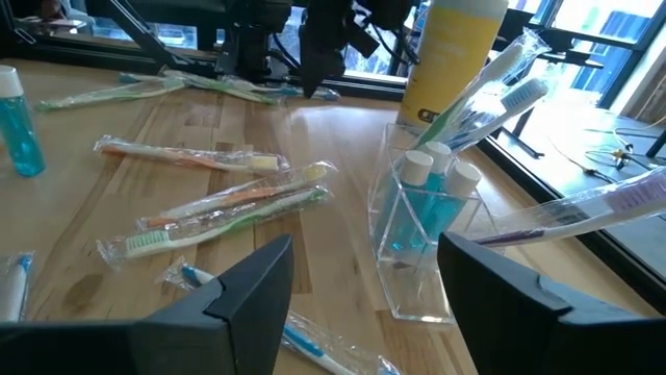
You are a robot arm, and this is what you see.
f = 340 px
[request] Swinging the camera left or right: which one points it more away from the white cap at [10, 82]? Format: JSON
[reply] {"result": "right"}
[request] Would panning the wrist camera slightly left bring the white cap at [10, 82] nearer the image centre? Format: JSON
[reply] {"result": "yes"}
